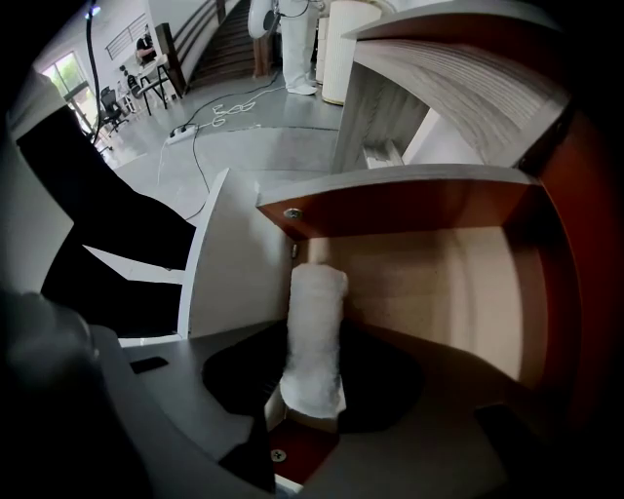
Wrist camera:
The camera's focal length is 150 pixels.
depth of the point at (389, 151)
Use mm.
I'd estimate 548 mm.
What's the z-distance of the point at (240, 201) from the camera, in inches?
About 3.2 in.
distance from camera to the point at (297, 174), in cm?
The camera is 84.2 cm from the point at (297, 174).
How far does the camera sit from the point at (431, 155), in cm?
Estimated at 43.7 cm.
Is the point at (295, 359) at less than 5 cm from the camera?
No
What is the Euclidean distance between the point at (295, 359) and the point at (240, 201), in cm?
Roughly 10.9 cm.
